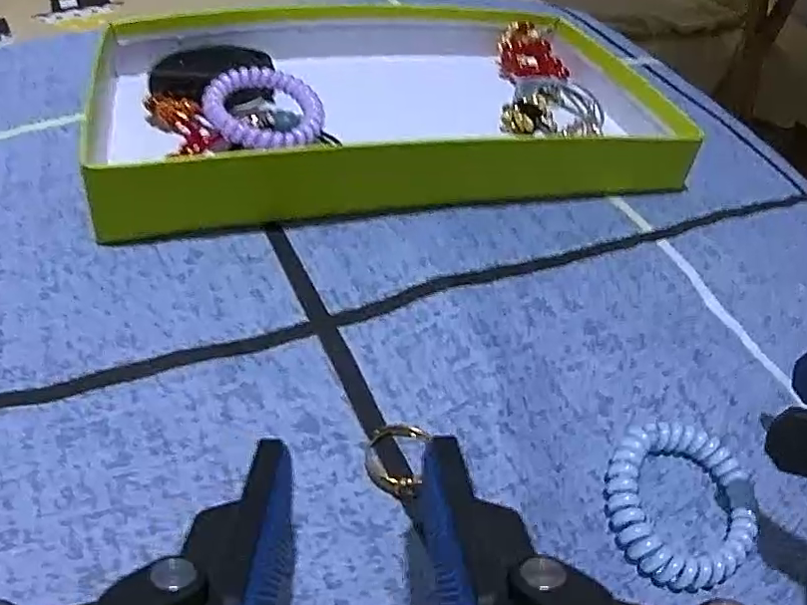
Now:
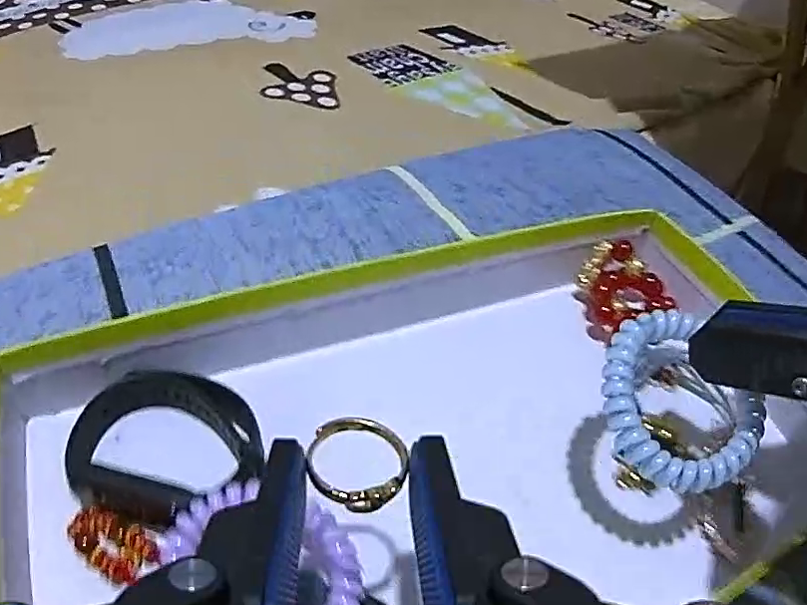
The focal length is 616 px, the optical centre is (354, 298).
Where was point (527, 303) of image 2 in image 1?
[460, 58]
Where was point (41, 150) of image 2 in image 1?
[111, 1]
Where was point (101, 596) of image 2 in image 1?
[157, 137]
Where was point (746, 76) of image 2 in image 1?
[718, 23]
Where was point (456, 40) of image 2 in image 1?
out of view
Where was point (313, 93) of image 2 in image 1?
out of view
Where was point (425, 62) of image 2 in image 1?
out of view
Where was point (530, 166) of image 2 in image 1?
hidden
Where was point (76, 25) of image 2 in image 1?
out of view
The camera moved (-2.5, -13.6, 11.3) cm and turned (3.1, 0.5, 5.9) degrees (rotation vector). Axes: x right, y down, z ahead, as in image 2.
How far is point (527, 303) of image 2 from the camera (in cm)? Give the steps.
Same point in image 1: (460, 58)
Lens distortion: too large to triangulate
Estimated depth ≈ 25.0 cm
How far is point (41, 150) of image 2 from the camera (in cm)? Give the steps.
Same point in image 1: (111, 1)
Lens distortion: too large to triangulate
Estimated depth ≈ 49.1 cm
